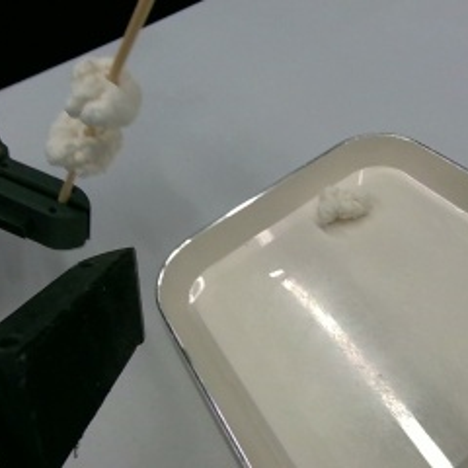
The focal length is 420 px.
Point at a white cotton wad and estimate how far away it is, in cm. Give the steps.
Pixel: (102, 102)
Opposite edges: (72, 85), (138, 99)
Apparent size = sqrt((138 - 72)**2 + (99 - 85)**2) = 67 px
Physical size ~ 1.9 cm
Depth = focal length * physical size / apparent size = 420 * 1.9 / 67 = 11.9 cm
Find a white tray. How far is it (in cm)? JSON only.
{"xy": [346, 324], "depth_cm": 17.7}
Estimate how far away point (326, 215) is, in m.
0.207
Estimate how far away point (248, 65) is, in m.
0.348
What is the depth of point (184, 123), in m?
0.309
